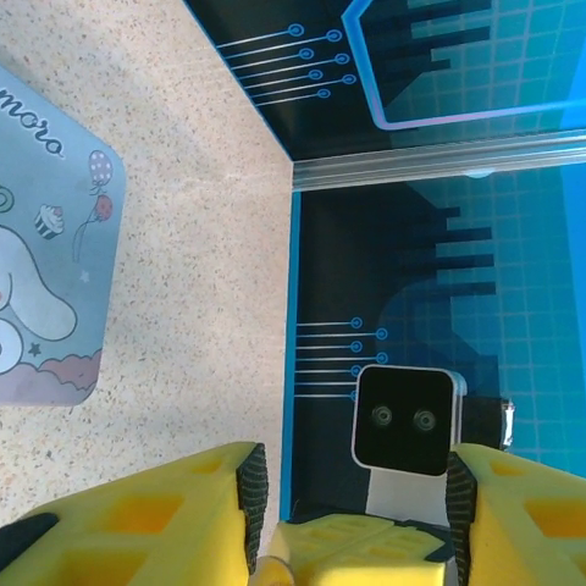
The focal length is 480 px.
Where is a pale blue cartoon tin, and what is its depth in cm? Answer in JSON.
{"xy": [33, 232], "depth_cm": 19.4}
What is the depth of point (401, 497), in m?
0.19
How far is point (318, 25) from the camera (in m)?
0.52
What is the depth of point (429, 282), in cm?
72.6
